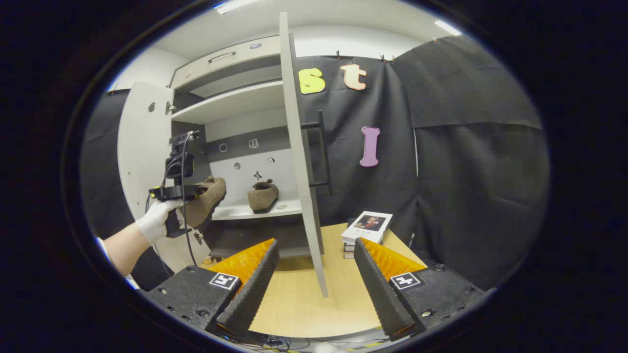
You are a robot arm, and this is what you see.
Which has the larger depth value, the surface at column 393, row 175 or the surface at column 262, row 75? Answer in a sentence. Of the surface at column 393, row 175 and the surface at column 262, row 75, the one with the larger depth is the surface at column 393, row 175.
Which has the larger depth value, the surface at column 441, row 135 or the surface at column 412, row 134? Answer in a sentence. Of the surface at column 441, row 135 and the surface at column 412, row 134, the one with the larger depth is the surface at column 412, row 134.
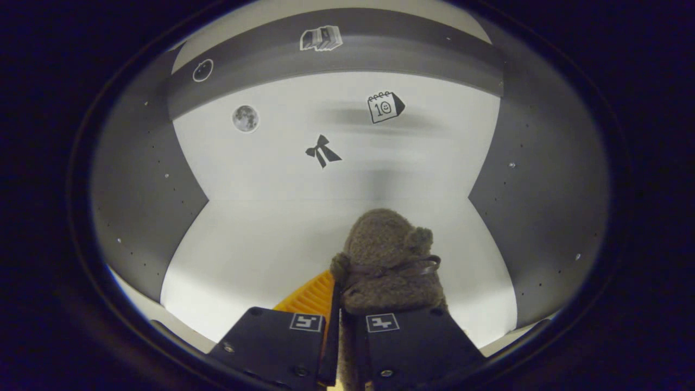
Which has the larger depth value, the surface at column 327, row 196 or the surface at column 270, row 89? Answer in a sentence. Of the surface at column 327, row 196 and the surface at column 270, row 89, the one with the larger depth is the surface at column 327, row 196.
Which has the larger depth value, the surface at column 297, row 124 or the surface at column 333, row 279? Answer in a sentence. Of the surface at column 297, row 124 and the surface at column 333, row 279, the one with the larger depth is the surface at column 297, row 124.
